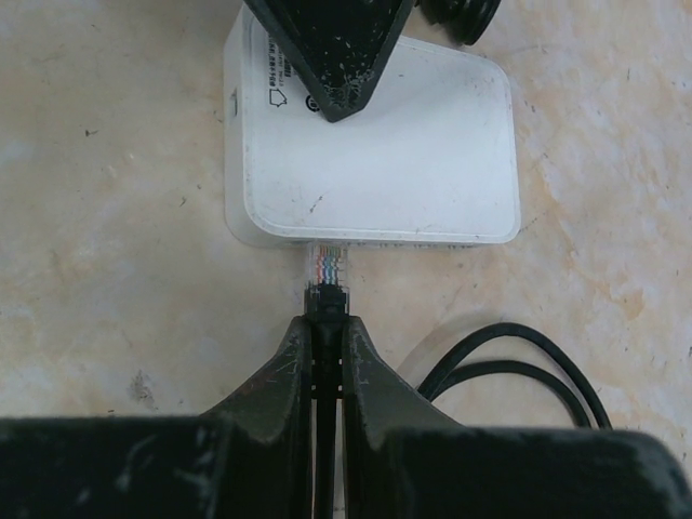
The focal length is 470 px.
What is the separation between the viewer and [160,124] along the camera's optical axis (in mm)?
139

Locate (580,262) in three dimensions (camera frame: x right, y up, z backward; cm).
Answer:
(11.1, -0.1, -22.1)

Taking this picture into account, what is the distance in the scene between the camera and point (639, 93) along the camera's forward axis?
258 millimetres

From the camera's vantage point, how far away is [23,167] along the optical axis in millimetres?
121

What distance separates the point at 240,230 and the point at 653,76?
0.26m

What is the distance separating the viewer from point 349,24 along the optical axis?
11.3cm

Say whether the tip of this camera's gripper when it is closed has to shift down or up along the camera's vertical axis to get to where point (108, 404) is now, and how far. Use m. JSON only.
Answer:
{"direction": "down", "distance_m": 0.018}

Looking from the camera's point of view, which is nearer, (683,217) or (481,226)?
(481,226)

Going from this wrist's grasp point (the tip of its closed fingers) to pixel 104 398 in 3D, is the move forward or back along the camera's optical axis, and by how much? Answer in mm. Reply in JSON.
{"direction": "back", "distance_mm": 24}

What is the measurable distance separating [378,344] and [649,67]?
0.771 ft

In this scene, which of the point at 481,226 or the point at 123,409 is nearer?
the point at 123,409

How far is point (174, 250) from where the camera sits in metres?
0.14

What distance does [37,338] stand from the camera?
0.12 metres

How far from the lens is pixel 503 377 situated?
19.2 cm

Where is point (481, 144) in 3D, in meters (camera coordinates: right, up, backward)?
(0.048, 0.041, -0.165)

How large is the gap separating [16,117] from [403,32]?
0.448ft

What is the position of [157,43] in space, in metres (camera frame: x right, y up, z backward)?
(-0.057, 0.065, -0.140)

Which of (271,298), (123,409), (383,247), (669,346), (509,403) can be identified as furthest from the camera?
(669,346)

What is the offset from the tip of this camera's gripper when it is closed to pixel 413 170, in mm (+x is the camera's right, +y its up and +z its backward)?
(26, 50, -1)

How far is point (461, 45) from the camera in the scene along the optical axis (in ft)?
0.65

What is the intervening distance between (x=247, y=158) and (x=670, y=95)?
27.1 centimetres

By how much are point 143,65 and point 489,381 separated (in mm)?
167

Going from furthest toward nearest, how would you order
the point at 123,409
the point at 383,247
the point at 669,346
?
the point at 669,346 > the point at 383,247 > the point at 123,409

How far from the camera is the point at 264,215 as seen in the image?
12.7 centimetres

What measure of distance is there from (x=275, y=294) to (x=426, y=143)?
0.229ft

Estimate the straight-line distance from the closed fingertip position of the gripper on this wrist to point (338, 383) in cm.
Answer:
3.4

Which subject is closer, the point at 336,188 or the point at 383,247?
the point at 336,188
